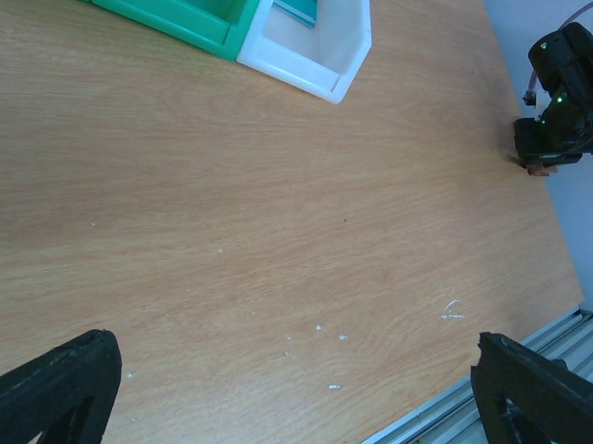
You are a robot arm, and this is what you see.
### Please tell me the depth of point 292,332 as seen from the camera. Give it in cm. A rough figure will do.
about 34 cm

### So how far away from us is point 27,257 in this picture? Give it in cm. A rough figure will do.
about 25 cm

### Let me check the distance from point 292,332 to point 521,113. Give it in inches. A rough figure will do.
about 25 in

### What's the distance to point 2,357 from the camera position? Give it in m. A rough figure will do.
about 0.23 m

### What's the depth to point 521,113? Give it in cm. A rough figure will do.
about 71 cm

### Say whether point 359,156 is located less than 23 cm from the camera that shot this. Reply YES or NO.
NO

